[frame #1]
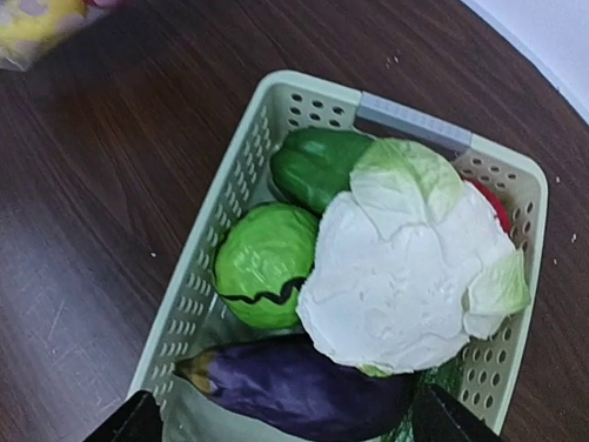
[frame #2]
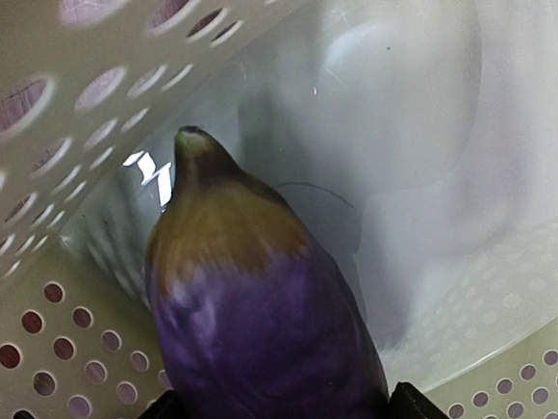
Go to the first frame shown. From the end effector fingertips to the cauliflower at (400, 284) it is 10.2 cm.
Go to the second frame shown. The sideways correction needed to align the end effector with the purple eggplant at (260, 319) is 0.6 cm left.
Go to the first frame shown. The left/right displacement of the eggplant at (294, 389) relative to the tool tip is 0.5 cm right.
